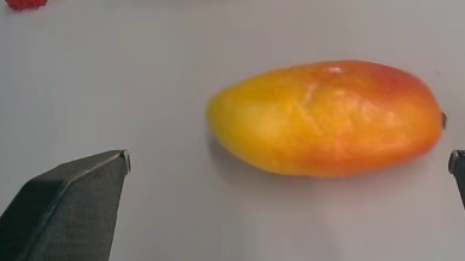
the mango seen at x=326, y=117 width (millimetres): 52
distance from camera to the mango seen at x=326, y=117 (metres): 0.203
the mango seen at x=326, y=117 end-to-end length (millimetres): 105
